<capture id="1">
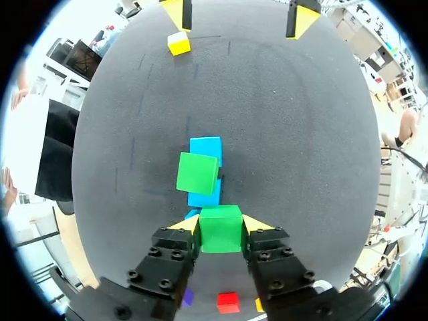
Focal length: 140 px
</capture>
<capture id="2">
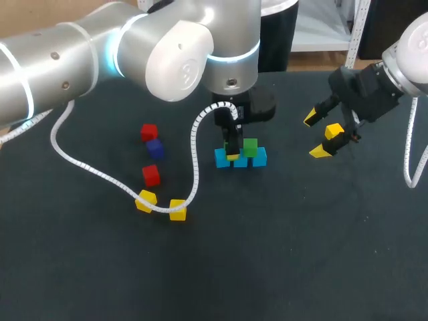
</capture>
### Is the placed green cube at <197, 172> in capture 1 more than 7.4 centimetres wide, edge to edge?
no

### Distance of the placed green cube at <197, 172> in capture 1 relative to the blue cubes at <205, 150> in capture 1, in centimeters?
I get 3.6 centimetres.

